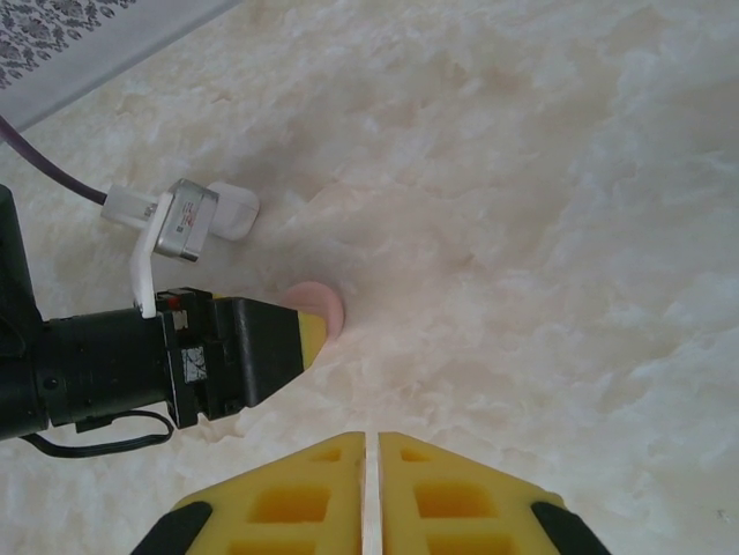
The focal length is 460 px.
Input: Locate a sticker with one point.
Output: (189, 369)
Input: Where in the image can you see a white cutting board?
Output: I can't tell, because I don't see any white cutting board.
